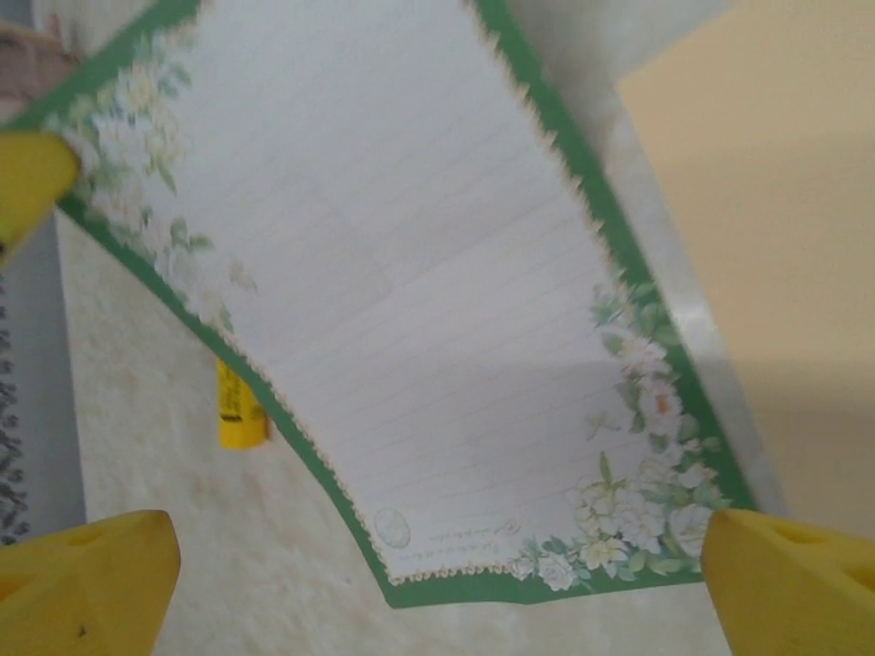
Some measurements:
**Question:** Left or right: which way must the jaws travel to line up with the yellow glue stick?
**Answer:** left

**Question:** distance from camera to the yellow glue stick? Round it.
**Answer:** 29 centimeters

